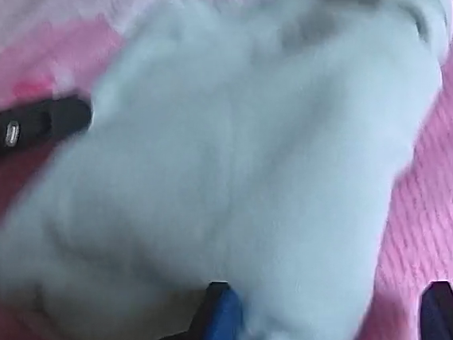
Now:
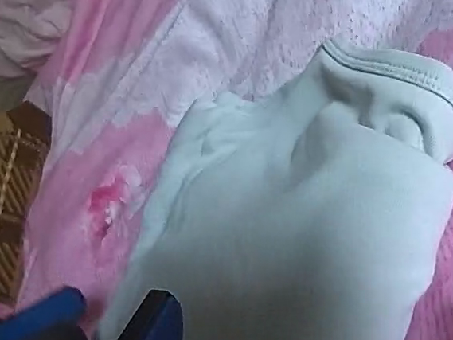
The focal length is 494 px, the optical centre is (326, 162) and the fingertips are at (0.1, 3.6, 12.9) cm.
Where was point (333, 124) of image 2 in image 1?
[332, 14]
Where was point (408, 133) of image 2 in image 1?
[408, 26]
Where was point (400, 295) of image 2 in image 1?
[386, 154]
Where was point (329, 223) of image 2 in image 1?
[319, 93]
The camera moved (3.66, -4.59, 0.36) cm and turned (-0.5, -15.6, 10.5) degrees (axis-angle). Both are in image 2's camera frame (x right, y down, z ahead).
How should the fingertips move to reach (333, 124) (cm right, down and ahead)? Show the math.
Match in image 1: (332, 14)
Lens distortion: small
Corrected for the turn = (332, 14) rotated by (0.5, 15.6, -10.5) degrees = (441, -7)
Shift in y = -7 - 124 = -131 px
Pixels from centre = -7 - 162 = -169 px
Depth = (focal length * move down - pixels from centre * move ahead) / shift = (494 * (-4.59) - (-169) * 0.36) / (-131) = (-2267.46 - (-60.84)) / (-131) = -2206.62 / (-131) = 16.8 cm
Right of the camera = (x - centre x) * depth / focal length = (333 - 326) * 16.8 / 494 = 0.2 cm
Down from the camera = (y - centre y) * depth / focal length = (124 - 162) * 16.8 / 494 = -1.3 cm
From the fingertips = (right, down, depth) - fingertips = (0.2, -1.3, 16.8) - (0.1, 3.6, 12.9) = (0.1, -4.9, 3.9) cm
If I closed now, would that point be between the fingertips? no
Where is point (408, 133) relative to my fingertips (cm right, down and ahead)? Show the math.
Match in image 1: (408, 26)
Lens distortion: small
Corrected for the turn = (408, 26) rotated by (0.5, 15.6, -10.5) degrees = (526, -17)
Shift in y = -17 - 133 = -150 px
Pixels from centre = -17 - 162 = -179 px
Depth = (focal length * move down - pixels from centre * move ahead) / shift = (494 * (-4.59) - (-179) * 0.36) / (-150) = (-2267.46 - (-64.44)) / (-150) = -2203.02 / (-150) = 14.7 cm
Right of the camera = (x - centre x) * depth / focal length = (408 - 326) * 14.7 / 494 = 2.4 cm
Down from the camera = (y - centre y) * depth / focal length = (133 - 162) * 14.7 / 494 = -0.9 cm
From the fingertips = (right, down, depth) - fingertips = (2.4, -0.9, 14.7) - (0.1, 3.6, 12.9) = (2.3, -4.5, 1.8) cm
If I closed now, would that point be between the fingertips? no
